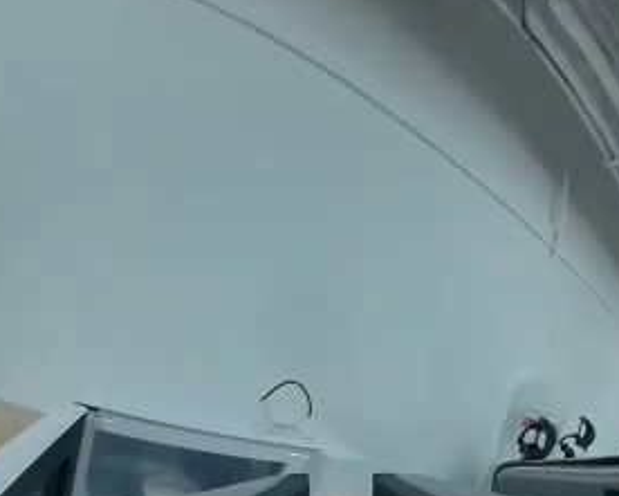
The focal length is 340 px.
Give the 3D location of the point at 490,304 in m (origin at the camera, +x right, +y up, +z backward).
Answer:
(0.865, -0.249, -1.473)

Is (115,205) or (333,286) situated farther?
(333,286)

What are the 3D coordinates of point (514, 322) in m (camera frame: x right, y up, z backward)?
(1.074, -0.360, -1.556)

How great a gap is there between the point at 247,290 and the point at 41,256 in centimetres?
57.2

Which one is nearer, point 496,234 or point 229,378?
point 229,378

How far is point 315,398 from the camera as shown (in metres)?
1.041

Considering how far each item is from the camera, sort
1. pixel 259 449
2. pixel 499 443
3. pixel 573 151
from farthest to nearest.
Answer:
1. pixel 573 151
2. pixel 499 443
3. pixel 259 449

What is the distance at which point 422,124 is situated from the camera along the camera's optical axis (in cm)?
139.1

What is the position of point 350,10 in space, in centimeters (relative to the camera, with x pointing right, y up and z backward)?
(15.7, 99.9, -130.2)

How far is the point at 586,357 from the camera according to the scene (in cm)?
194.3

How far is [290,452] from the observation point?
42.8cm

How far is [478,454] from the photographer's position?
136.4 centimetres

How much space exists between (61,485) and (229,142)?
0.948 metres

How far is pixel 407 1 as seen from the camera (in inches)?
57.59

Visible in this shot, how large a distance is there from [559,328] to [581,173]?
121.4cm

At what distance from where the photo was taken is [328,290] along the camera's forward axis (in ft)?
3.643

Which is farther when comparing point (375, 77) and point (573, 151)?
point (573, 151)

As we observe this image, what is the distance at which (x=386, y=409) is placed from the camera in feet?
3.810

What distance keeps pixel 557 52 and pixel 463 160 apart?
2.323 ft

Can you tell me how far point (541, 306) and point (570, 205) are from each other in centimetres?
80.9

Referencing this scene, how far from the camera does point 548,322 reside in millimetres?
1713

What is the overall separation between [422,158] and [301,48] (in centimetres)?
63.6

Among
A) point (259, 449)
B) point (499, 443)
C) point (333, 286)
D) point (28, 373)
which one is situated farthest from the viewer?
point (499, 443)
